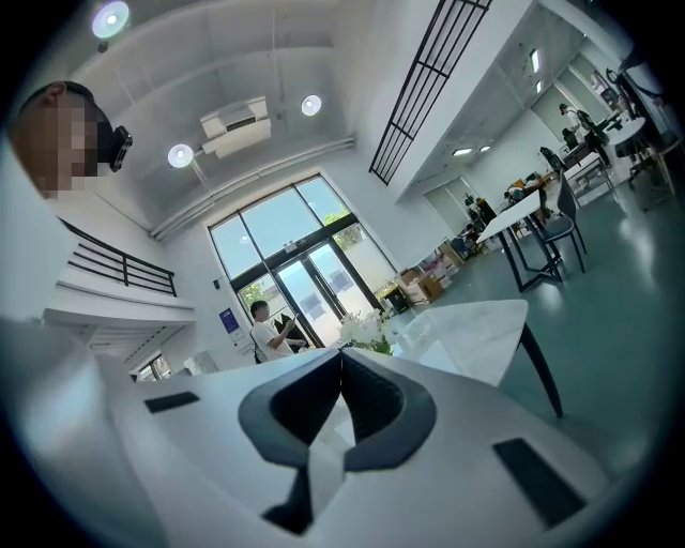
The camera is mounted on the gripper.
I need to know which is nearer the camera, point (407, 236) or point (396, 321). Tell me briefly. Point (396, 321).
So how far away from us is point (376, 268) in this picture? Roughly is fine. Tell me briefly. Close to 4.1 m.
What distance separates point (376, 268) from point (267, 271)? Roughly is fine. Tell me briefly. They're about 2.7 m apart.
